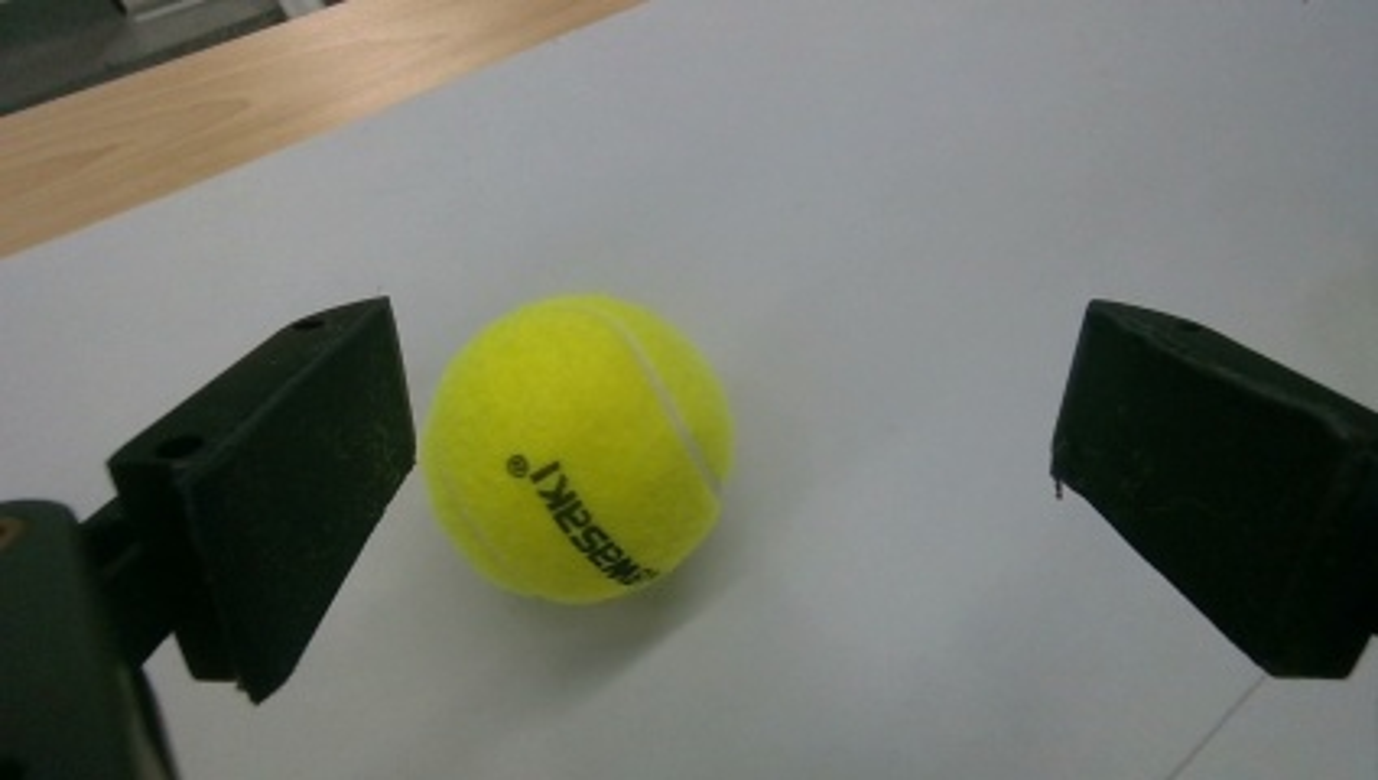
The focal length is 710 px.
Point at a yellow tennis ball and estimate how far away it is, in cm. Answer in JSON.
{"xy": [576, 446], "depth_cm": 12.6}
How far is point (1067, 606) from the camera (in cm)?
17.6
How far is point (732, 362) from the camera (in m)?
0.205
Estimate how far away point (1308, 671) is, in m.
0.066
